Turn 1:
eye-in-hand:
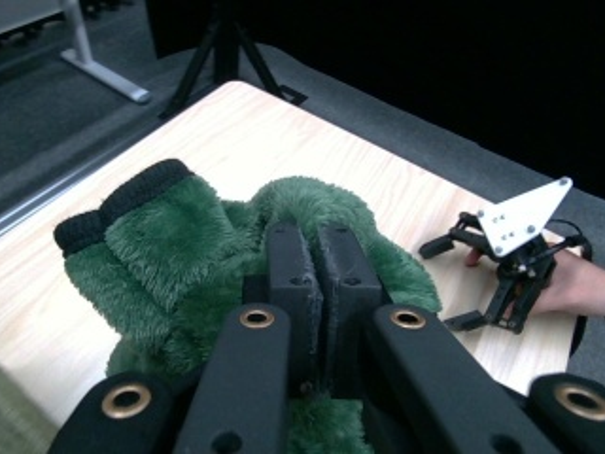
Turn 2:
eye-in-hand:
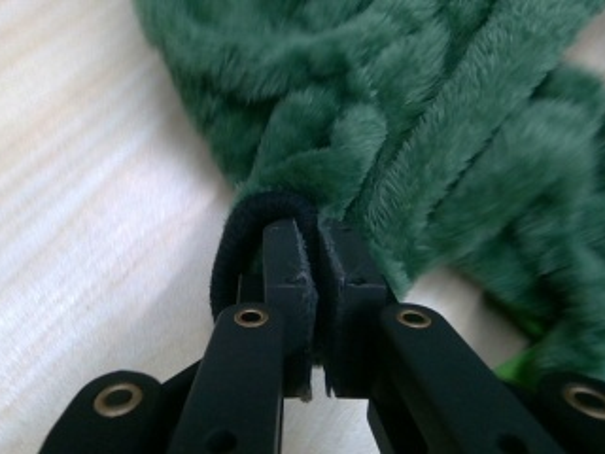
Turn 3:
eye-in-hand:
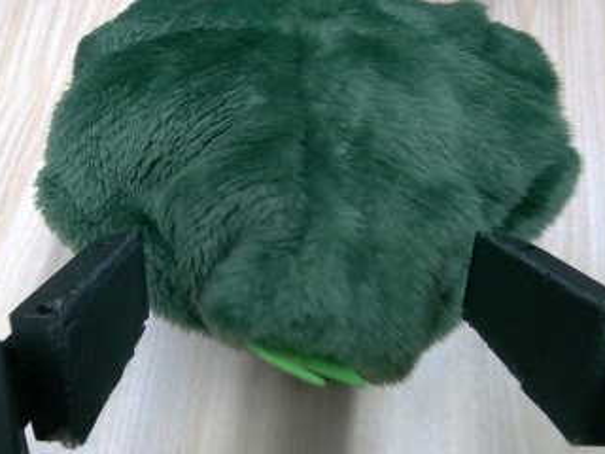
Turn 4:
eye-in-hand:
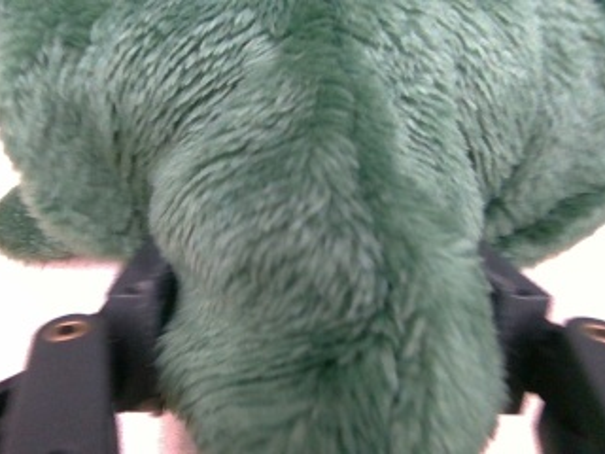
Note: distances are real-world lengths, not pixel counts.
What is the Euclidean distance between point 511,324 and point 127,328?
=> 0.07 metres
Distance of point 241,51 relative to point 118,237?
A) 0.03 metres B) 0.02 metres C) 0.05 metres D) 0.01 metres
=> C
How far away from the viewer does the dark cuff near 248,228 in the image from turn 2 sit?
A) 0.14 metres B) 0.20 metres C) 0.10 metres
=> C
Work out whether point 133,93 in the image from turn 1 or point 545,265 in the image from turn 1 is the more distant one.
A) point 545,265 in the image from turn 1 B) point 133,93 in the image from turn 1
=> B
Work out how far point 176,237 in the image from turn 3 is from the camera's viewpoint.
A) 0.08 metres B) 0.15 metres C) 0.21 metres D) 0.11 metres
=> D
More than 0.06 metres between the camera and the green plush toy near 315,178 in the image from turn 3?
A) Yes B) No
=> A
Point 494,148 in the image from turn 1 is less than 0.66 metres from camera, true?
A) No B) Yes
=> A
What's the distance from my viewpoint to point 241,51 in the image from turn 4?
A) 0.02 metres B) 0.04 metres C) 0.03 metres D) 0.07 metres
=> D
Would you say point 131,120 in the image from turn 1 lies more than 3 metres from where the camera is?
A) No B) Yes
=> A
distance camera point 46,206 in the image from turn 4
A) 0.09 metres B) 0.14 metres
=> A
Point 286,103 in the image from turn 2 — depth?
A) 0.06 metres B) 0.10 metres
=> B
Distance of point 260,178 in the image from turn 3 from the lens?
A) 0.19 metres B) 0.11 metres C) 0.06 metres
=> B
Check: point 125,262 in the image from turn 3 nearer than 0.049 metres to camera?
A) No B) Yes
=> A
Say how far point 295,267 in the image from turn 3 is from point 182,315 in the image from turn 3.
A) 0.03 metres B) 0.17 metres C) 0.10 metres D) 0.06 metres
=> A
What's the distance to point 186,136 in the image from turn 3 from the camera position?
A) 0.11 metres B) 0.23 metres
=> A
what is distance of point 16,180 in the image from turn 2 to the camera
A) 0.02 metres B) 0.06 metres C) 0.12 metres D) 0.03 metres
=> C
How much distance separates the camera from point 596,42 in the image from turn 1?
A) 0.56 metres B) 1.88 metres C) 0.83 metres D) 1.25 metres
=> D
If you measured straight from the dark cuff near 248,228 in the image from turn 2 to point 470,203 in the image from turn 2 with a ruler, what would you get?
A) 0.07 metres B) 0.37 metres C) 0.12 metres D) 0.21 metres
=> A
